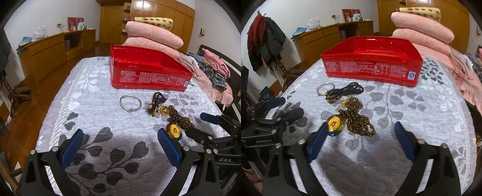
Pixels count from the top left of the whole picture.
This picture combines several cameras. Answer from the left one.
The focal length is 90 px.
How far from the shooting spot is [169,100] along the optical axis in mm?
213

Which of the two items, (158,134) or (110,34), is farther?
(110,34)

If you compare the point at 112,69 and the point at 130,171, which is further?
the point at 112,69

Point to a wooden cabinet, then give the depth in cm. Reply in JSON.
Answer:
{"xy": [52, 51], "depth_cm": 101.8}

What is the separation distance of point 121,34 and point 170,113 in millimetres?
3867

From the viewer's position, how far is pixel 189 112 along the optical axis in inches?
7.38

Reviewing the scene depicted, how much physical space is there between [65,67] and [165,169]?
1.782m

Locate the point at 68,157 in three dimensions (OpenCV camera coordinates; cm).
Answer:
(-4.7, 4.9, 6.4)

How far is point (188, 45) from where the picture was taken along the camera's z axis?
222.2 centimetres

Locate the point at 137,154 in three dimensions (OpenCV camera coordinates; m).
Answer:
(0.024, 0.074, 0.116)

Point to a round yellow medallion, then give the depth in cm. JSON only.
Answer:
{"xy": [174, 131], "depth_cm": 14.0}

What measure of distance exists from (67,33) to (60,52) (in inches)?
15.36

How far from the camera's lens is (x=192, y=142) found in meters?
0.128

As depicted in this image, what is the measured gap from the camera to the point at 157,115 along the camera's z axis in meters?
0.173

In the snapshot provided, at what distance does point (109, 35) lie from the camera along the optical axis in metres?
3.047

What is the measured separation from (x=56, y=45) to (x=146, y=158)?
70.21 inches

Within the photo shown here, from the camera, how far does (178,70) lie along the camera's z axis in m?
0.200

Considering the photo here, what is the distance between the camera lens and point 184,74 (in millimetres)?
208

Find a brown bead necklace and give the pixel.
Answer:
(181, 119)

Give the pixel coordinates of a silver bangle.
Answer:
(130, 103)

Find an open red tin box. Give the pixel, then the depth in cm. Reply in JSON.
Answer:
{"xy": [149, 71], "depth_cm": 19.6}

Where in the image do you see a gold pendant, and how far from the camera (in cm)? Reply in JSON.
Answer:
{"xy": [164, 111], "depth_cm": 17.7}

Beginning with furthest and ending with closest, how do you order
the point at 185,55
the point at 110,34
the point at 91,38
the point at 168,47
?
the point at 110,34 → the point at 91,38 → the point at 185,55 → the point at 168,47
